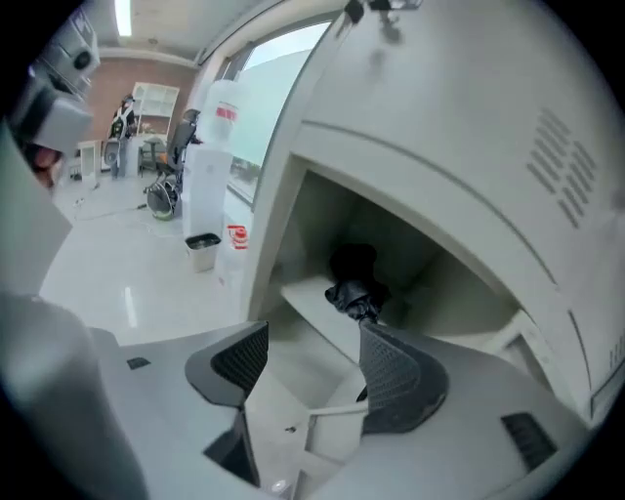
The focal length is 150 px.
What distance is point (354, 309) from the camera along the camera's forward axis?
0.245 meters

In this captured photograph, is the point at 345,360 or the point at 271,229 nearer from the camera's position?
the point at 271,229

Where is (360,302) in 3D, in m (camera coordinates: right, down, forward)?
(0.083, 0.092, 0.241)

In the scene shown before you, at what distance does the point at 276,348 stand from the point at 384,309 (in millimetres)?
290

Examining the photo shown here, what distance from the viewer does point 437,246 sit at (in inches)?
12.66

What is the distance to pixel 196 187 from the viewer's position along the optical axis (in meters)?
0.800

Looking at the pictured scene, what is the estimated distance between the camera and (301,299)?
251 millimetres

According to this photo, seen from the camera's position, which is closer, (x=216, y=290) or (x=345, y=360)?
(x=345, y=360)

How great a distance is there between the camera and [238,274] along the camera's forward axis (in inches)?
25.09

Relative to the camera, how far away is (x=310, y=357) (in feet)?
1.154

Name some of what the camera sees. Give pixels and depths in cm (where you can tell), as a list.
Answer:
- open grey locker (288,234)
- small bin (202,251)
- umbrella (353,282): 25.8 cm
- tall white stand (209,186): 86.6 cm

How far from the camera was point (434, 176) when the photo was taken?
0.069 metres

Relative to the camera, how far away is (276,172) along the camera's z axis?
5.62 inches

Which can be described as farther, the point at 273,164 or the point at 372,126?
the point at 273,164

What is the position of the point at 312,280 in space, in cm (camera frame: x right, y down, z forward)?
(0.1, 6.5, 29.9)

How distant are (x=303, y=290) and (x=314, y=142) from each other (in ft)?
0.766

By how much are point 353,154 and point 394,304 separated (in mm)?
354

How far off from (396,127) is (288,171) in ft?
0.341
